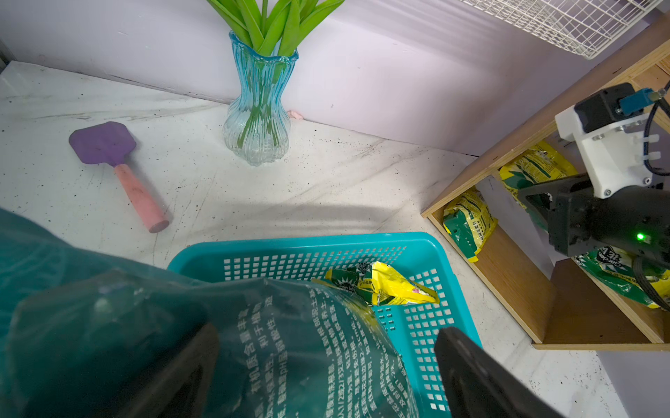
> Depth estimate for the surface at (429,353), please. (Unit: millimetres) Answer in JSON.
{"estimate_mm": 342}
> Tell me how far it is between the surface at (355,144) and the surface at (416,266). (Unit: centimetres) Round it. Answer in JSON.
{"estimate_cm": 29}
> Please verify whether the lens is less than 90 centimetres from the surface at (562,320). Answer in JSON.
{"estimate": true}
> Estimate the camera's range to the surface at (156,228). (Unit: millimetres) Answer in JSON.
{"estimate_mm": 325}
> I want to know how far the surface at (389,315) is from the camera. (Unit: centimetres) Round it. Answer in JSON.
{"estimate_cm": 39}
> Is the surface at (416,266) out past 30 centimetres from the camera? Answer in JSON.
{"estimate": true}
